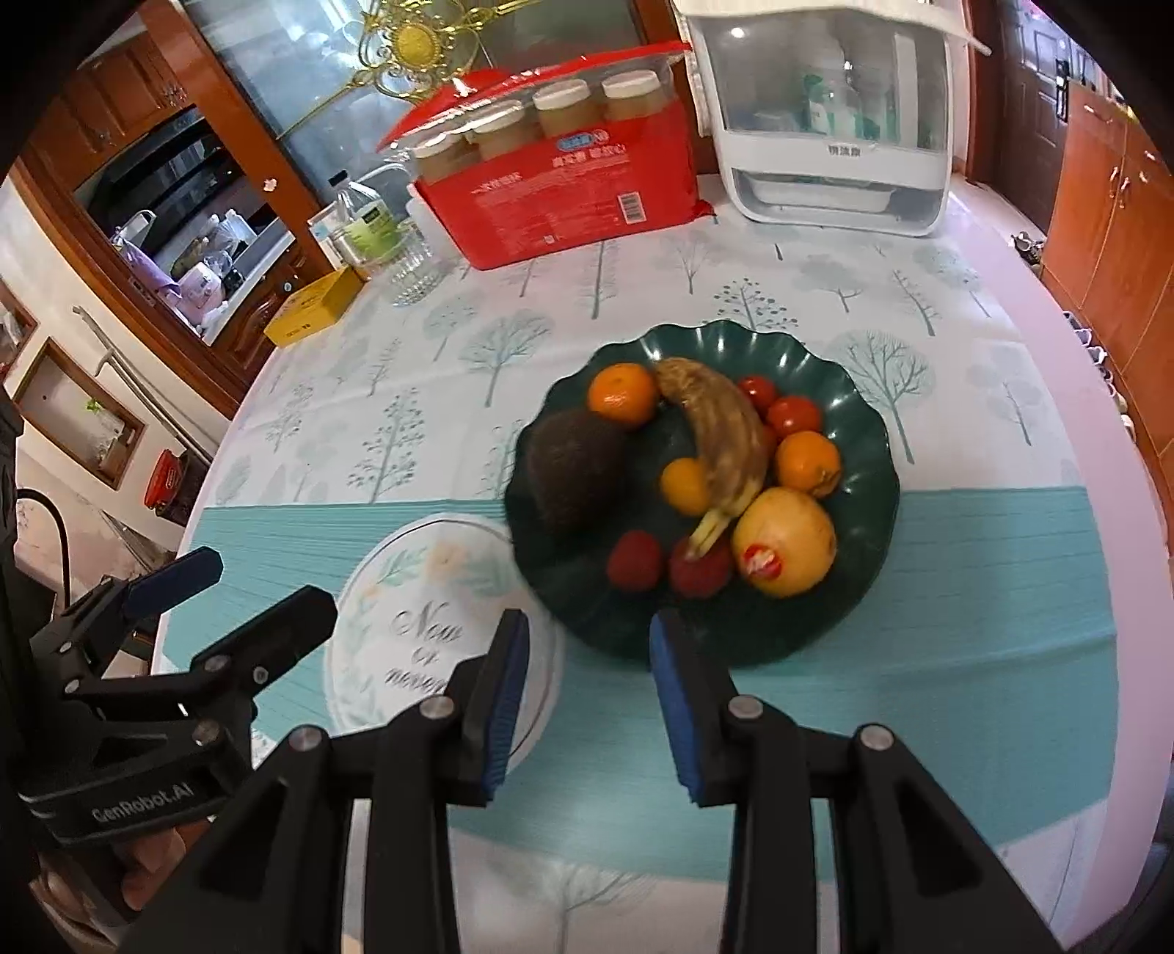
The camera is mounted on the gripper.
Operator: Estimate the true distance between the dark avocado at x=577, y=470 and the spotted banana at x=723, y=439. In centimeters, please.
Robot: Measured in 3D, the distance from the dark avocado at x=577, y=470 to the spotted banana at x=723, y=439 is 8.1 centimeters.
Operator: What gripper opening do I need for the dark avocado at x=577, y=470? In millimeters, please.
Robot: The dark avocado at x=577, y=470 measures 56 millimeters across.
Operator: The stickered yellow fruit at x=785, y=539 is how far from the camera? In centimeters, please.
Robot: The z-distance from the camera to the stickered yellow fruit at x=785, y=539 is 19.0 centimeters.
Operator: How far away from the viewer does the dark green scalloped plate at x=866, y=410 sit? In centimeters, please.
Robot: The dark green scalloped plate at x=866, y=410 lies at roughly 23.4 centimeters from the camera.
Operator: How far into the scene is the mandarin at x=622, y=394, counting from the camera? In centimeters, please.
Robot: Measured from the camera, the mandarin at x=622, y=394 is 27.9 centimeters away.
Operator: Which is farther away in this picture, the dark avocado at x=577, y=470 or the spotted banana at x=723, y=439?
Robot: Of the dark avocado at x=577, y=470 and the spotted banana at x=723, y=439, the one farther from the camera is the dark avocado.
